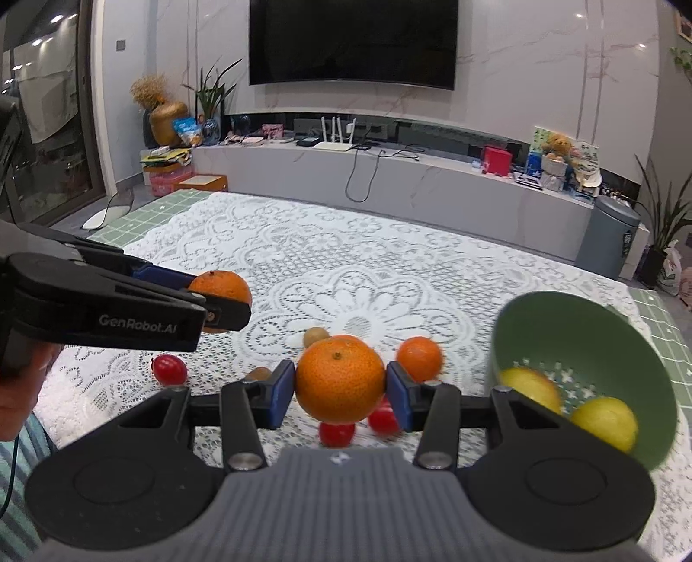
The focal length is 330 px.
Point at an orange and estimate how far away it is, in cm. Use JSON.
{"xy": [340, 375], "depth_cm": 13.7}
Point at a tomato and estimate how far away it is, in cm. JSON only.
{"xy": [169, 369], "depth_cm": 25.2}
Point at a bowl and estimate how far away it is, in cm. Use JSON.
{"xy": [587, 348], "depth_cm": 25.6}
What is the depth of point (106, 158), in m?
2.004
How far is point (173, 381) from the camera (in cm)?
25.4
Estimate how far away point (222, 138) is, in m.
2.003
